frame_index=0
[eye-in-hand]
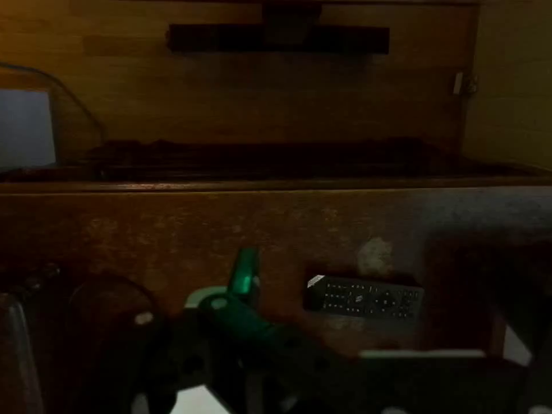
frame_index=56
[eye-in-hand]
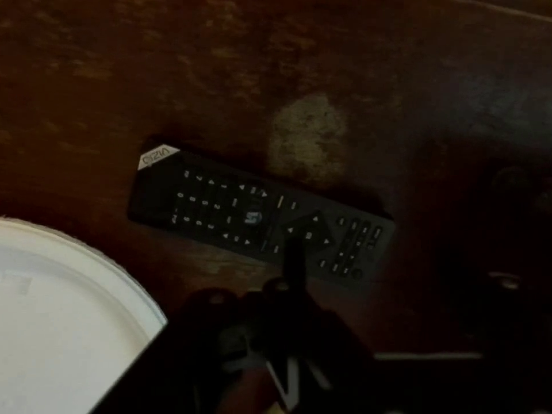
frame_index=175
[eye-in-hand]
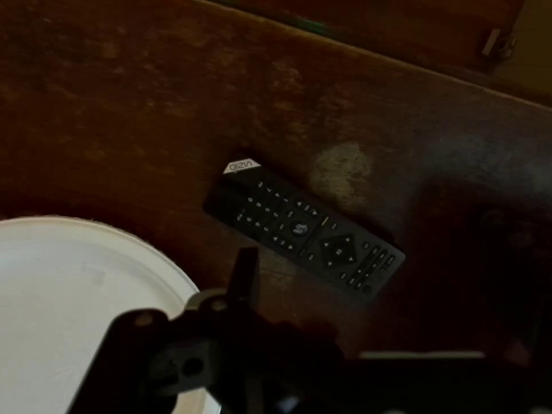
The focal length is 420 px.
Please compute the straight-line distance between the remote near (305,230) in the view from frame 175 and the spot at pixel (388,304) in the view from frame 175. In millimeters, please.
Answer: approx. 120 millimetres
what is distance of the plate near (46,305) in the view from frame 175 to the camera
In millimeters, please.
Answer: approx. 351 millimetres
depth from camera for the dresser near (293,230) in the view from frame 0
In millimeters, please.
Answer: approx. 564 millimetres
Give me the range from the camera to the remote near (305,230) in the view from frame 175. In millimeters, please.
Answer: approx. 329 millimetres
